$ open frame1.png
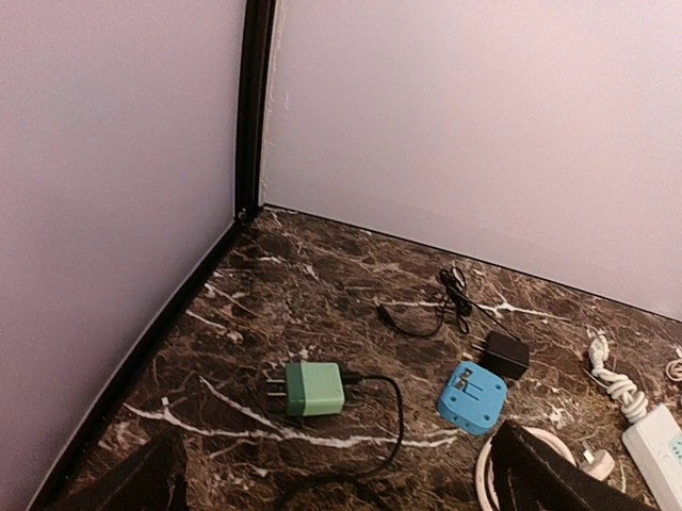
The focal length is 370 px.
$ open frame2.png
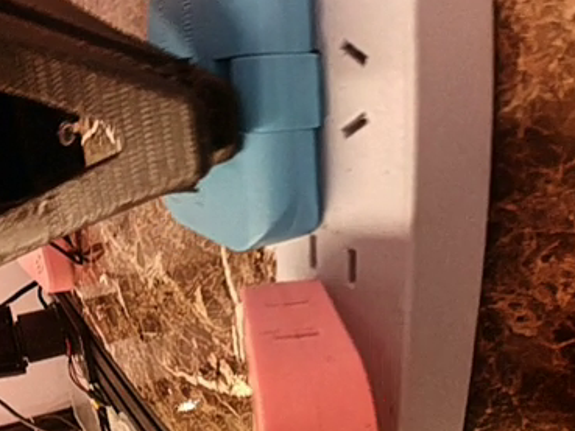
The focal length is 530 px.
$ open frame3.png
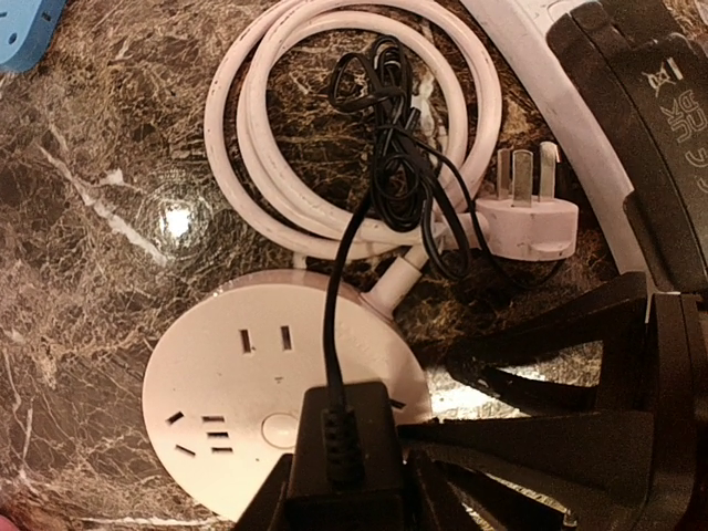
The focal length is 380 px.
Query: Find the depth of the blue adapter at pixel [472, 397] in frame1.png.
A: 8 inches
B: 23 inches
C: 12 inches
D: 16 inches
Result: C
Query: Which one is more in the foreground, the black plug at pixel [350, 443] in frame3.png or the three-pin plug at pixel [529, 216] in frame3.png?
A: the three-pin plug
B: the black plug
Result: B
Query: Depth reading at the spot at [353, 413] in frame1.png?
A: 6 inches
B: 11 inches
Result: B
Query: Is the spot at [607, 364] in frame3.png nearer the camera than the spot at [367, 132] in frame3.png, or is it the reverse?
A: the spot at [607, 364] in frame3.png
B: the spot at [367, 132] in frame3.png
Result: A
